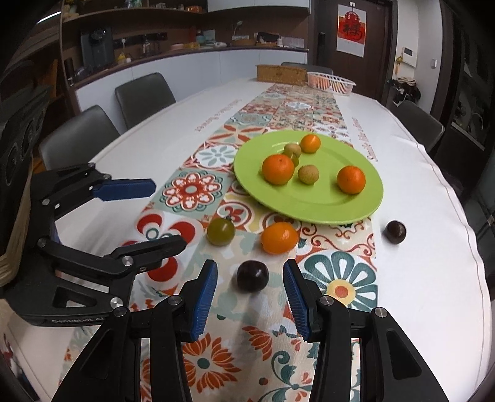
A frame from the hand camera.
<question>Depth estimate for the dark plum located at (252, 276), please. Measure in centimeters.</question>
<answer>Depth: 14.7 cm.</answer>
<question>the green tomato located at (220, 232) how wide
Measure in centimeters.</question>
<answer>That'd be about 2.8 cm.</answer>
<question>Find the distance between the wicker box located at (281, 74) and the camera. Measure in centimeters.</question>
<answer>78.3 cm.</answer>
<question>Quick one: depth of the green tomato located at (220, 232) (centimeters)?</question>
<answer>I'd say 17.8 cm.</answer>
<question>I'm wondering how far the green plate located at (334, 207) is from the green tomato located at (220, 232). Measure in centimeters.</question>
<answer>That's roughly 13.1 cm.</answer>
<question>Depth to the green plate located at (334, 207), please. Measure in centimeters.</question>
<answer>I'd estimate 20.6 cm.</answer>
